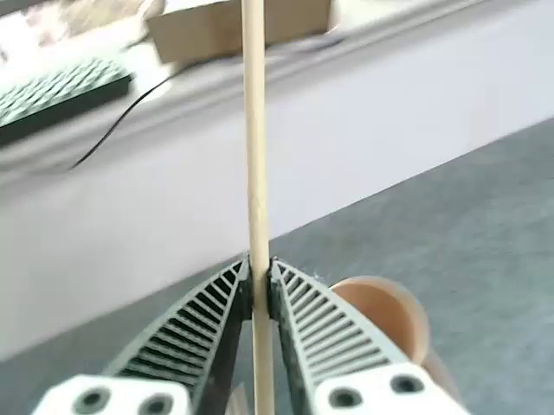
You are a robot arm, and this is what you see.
Q1. Can you estimate how far the paper cup at (x=384, y=315) is from pixel (x=350, y=173)? Tell me briefly.
A1. approx 31.5 cm

Q2. Can you estimate how far pixel (x=523, y=118) is from pixel (x=398, y=22)? Tell me briefly.
A2. approx 33.3 cm

Q3. Can you estimate how far pixel (x=455, y=347) is from pixel (x=395, y=183)? Tell me briefly.
A3. approx 26.7 cm

Q4. Can you estimate how far pixel (x=155, y=28) is from pixel (x=220, y=171)? Tell me briefly.
A4. approx 17.3 cm

Q5. What is the distance between the camera and pixel (x=220, y=171)? Tell me briefly.
A5. The camera is 47.7 cm from pixel (x=220, y=171).

Q6. Range to the paper cup at (x=384, y=315)? Tell me briefly.
A6. Approximately 27.0 cm.

Q7. Camera distance of pixel (x=523, y=118)? Tell me briefly.
A7. Close to 62.3 cm.

Q8. Pick the nearer of pixel (x=350, y=173) and pixel (x=455, y=347). Tell me briefly.
A8. Pixel (x=455, y=347) is closest.

